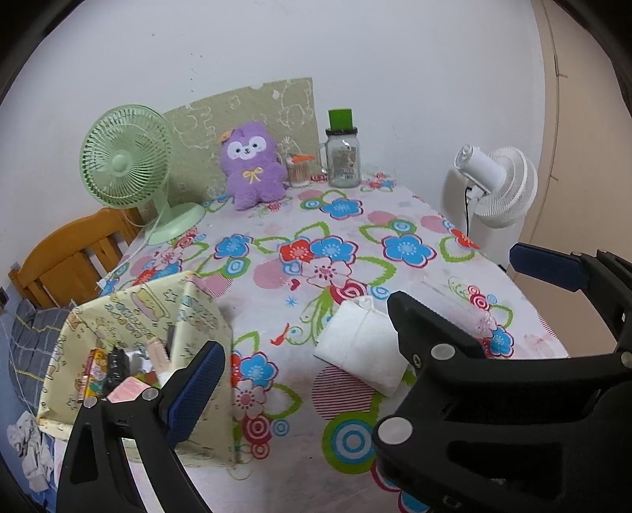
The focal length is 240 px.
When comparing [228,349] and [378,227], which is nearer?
[228,349]

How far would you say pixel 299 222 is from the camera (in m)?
0.44

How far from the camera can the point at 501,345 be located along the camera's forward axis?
20.5 centimetres

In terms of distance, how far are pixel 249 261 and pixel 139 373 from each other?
0.758ft

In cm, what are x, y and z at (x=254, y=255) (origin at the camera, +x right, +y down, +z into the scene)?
(-10.2, -3.3, 38.0)

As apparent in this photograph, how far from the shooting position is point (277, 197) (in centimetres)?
52.3

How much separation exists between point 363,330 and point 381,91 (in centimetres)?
65.4

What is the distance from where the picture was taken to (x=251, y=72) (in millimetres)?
428

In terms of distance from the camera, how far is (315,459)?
15.8 cm

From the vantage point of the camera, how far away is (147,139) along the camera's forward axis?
309 mm

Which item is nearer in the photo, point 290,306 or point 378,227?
point 290,306

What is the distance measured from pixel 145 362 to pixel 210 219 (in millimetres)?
373

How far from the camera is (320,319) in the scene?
0.27 metres

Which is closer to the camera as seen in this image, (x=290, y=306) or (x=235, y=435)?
(x=235, y=435)

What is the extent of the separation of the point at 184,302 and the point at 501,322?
330mm

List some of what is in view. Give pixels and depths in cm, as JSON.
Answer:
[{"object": "patterned box", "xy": [130, 339], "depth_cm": 21.9}]

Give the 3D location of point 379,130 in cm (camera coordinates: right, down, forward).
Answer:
(17.7, -42.2, 59.7)

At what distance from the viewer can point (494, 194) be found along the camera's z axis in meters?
0.57
